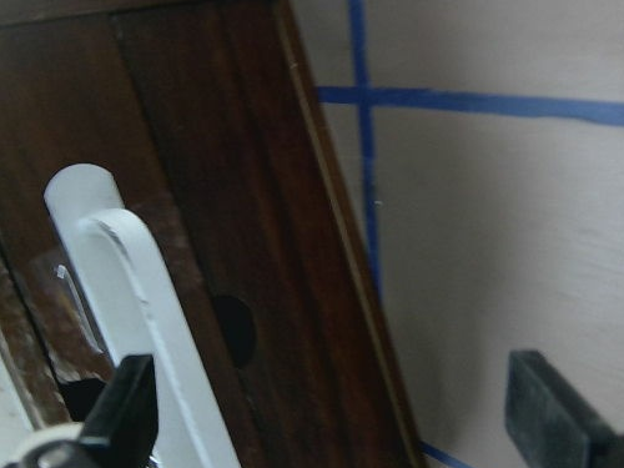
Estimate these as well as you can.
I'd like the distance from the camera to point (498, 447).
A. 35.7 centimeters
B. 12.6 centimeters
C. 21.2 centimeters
A.
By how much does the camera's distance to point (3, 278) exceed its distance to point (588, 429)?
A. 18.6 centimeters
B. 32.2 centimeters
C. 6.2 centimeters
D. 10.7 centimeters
D.
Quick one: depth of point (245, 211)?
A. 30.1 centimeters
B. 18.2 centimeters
A.
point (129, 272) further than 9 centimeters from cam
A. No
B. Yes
B.
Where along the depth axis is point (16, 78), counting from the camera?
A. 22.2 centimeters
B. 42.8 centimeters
A.
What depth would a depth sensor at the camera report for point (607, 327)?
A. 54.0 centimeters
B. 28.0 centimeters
B.
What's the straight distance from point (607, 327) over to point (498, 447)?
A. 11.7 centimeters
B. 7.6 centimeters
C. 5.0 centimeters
A.
